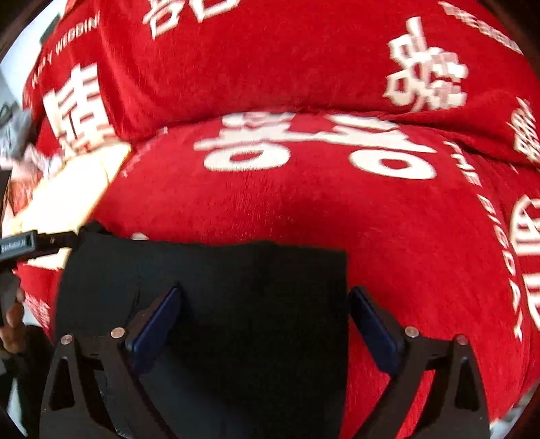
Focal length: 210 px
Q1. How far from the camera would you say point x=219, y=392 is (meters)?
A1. ~0.084 m

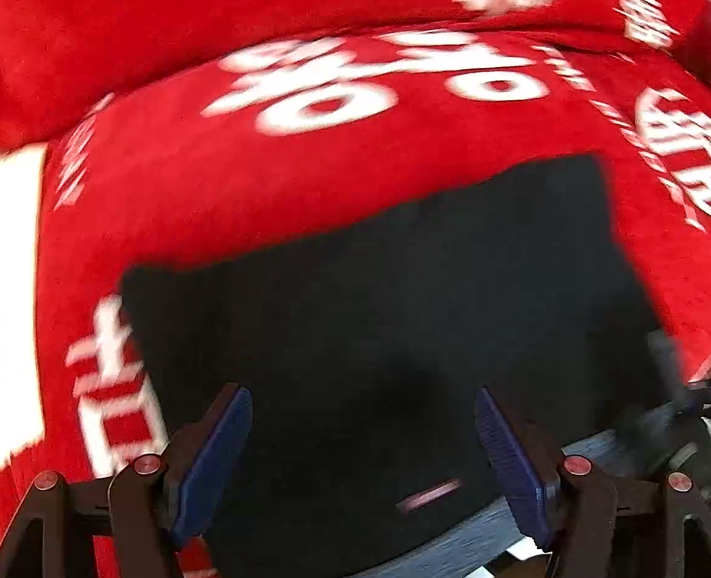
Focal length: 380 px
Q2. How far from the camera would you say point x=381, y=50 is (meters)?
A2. ~0.366 m

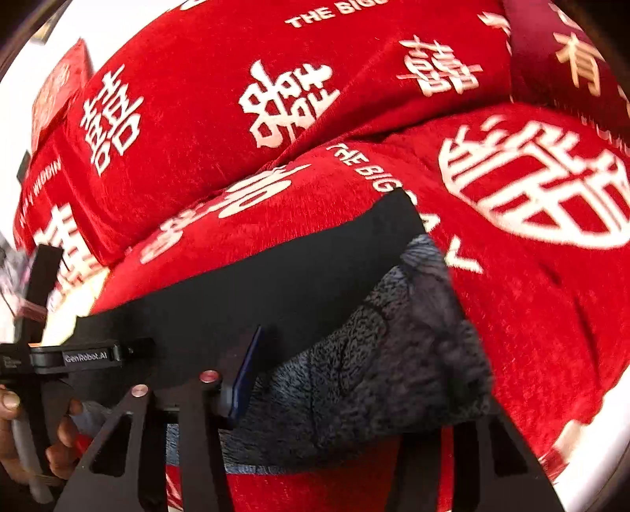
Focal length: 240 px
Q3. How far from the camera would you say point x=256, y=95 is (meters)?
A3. ~0.333 m

